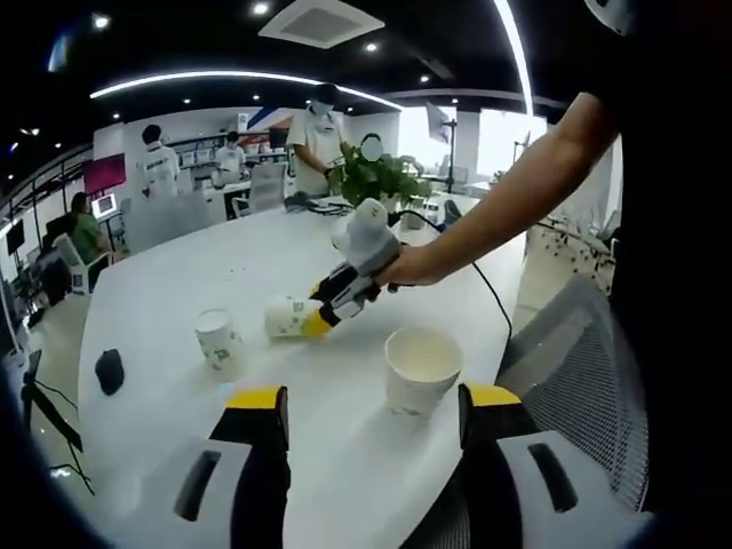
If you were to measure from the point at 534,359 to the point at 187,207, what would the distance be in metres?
1.29

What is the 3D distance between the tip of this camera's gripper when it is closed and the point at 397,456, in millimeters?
163

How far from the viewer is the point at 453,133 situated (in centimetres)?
207.3

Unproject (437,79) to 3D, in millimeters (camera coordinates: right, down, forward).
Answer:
(1388, -4060, 3719)

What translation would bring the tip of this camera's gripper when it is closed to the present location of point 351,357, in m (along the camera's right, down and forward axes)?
(-0.025, 0.070, 0.207)

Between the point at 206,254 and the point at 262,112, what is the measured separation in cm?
589.9

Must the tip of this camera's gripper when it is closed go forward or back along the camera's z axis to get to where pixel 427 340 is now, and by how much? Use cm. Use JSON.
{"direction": "forward", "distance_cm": 11.2}

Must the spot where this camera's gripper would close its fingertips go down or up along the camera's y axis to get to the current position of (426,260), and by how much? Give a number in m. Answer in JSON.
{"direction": "up", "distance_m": 0.067}

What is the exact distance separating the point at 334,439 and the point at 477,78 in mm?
5428

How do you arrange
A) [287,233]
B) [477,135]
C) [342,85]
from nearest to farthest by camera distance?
[287,233] → [342,85] → [477,135]

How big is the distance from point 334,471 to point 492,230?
0.32m

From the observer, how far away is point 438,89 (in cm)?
411.7

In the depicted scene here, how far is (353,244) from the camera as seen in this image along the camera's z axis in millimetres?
282

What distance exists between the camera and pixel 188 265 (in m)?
0.57

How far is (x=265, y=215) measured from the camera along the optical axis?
108.9cm

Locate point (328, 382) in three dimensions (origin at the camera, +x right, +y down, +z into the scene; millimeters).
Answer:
(-55, 142, 289)

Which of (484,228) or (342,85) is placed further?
(342,85)

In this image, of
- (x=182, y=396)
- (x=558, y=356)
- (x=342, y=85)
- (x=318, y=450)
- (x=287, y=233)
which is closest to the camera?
(x=318, y=450)

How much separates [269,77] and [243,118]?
179.7 cm

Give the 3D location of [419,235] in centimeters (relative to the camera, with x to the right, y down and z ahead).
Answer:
(17.3, -13.8, 85.5)

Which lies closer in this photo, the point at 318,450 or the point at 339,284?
the point at 318,450

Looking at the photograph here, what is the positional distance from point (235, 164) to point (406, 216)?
364.6 cm

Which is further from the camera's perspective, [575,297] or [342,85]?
[342,85]

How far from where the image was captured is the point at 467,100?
4296 mm

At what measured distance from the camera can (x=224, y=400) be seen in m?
0.24

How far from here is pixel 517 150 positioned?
236.2cm

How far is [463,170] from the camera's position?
4.34m
